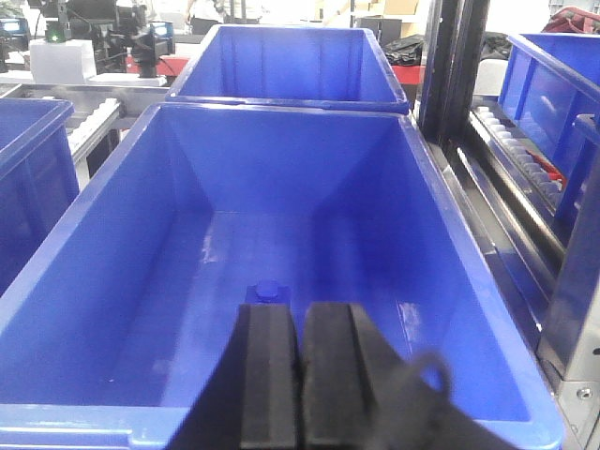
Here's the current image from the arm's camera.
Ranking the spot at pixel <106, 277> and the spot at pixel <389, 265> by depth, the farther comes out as the spot at pixel <389, 265>.
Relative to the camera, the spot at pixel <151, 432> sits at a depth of 243mm.
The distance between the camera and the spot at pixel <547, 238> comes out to 647mm.
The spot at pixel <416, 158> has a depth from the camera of 528mm.
